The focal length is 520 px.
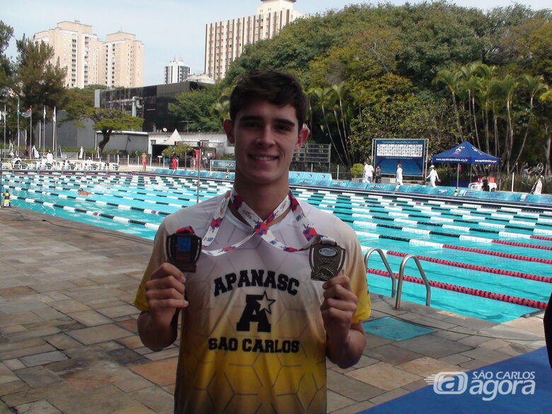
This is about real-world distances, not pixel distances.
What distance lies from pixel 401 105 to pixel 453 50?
17.3 ft

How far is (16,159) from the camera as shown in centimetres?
3612

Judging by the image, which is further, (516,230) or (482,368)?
(516,230)

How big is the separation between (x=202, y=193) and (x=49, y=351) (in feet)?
61.8

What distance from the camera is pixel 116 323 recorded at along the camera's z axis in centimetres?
506

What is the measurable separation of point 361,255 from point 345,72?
120 feet

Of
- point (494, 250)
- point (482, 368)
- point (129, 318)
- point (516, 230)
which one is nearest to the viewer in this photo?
point (482, 368)

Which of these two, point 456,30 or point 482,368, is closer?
point 482,368

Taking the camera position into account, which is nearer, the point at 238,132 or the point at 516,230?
the point at 238,132

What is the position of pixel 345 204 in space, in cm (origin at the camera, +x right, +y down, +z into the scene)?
(265, -11, 2012)

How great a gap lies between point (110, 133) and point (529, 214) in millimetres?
40787

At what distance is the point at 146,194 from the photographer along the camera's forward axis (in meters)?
22.1

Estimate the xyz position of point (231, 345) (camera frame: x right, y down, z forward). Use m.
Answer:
(-0.14, 0.42, 1.61)

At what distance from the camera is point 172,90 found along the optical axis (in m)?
64.6

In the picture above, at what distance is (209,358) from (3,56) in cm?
6070

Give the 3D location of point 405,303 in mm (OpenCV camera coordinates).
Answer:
(1602, 1196, 6453)

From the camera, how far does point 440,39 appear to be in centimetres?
3409

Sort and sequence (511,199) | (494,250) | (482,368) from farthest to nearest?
(511,199) → (494,250) → (482,368)

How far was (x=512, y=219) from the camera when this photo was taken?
16594mm

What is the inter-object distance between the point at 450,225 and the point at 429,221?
1.04m

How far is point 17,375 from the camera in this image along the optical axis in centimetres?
379

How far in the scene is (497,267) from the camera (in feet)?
34.4

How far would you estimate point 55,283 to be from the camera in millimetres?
6547
